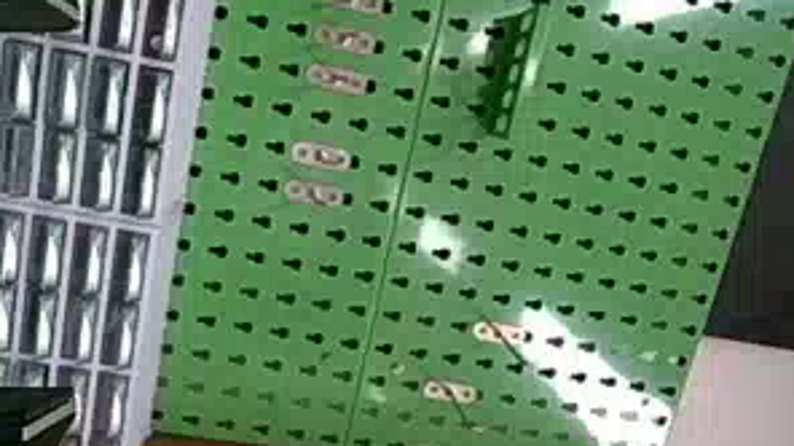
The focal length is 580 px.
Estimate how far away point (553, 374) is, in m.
0.837
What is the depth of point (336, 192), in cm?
75.4
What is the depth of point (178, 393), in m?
0.789
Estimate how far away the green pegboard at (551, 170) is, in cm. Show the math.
True size ≈ 74.6 cm
Opposite edges: (202, 144), (750, 185)
Size in the image = √((750 − 202)² + (185 − 144)²) = 550 px
Depth = focal length × true size ÷ size in the image = 580 × 74.6 ÷ 550 = 78.7 cm
